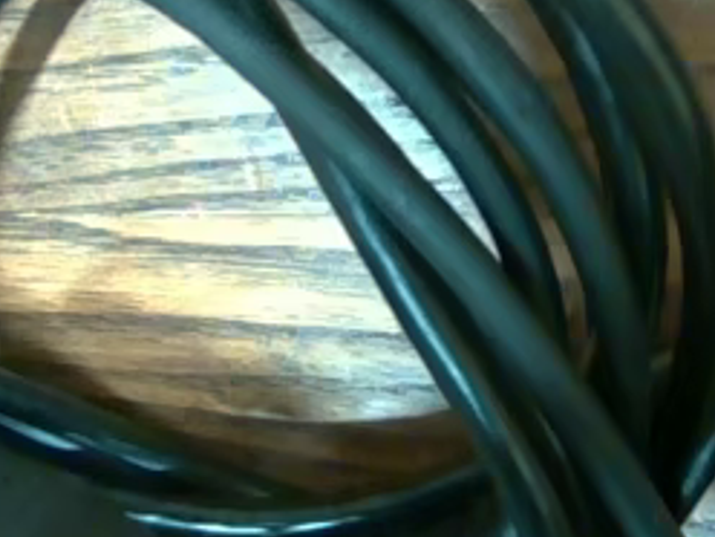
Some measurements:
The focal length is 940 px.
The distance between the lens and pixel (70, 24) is 0.109 m.
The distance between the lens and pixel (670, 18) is 0.092 m.
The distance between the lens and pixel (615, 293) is 0.080 m.
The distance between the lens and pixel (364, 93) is 0.100 m.
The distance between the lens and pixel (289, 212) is 0.108 m.
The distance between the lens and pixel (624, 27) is 0.075 m.
